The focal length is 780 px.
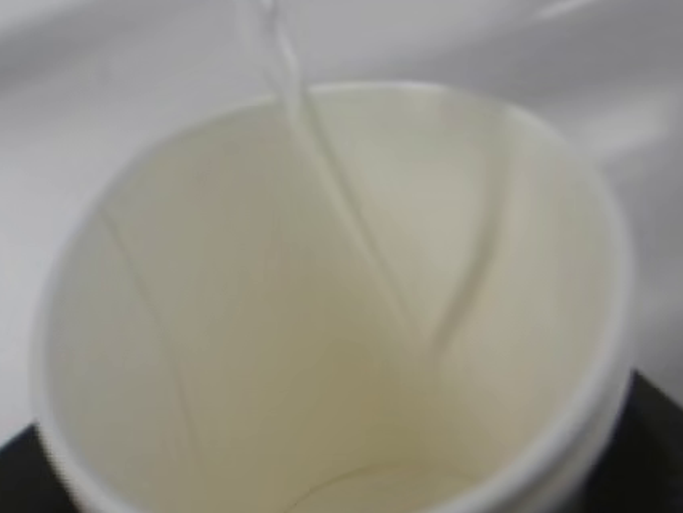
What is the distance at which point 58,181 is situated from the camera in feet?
1.101

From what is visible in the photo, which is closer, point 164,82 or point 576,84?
point 576,84

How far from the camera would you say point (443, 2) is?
330mm

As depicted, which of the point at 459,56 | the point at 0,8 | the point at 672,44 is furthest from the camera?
the point at 0,8

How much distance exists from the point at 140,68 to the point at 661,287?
0.269 metres

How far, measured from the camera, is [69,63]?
407 millimetres

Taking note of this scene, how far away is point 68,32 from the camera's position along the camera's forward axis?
431mm

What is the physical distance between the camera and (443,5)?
1.076ft

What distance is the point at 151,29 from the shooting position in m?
0.402

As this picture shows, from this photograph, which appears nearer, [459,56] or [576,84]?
[576,84]

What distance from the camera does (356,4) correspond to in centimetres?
35.2

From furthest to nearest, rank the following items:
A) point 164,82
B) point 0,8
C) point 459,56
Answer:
point 0,8
point 164,82
point 459,56

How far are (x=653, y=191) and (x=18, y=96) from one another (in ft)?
1.026

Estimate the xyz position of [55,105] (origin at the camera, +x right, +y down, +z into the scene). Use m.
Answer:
(-0.138, -0.073, 0.381)

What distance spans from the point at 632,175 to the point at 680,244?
0.098ft

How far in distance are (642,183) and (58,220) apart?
0.219 m

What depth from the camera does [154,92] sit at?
0.359 metres

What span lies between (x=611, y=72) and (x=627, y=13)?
0.035 meters

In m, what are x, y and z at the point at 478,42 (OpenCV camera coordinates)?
(0.054, -0.084, 0.302)

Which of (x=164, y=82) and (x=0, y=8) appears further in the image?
(x=0, y=8)

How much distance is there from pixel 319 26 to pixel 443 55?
7.2 centimetres

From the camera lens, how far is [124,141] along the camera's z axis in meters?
0.339

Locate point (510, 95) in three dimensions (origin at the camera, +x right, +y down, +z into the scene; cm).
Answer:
(6.0, -5.7, 27.6)
